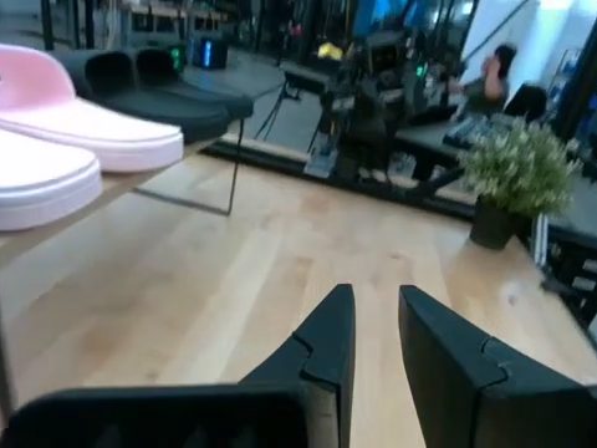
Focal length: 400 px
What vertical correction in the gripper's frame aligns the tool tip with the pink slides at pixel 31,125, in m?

up 0.028

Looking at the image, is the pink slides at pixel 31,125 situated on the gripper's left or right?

left

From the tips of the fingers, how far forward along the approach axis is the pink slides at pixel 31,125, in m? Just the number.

0.194

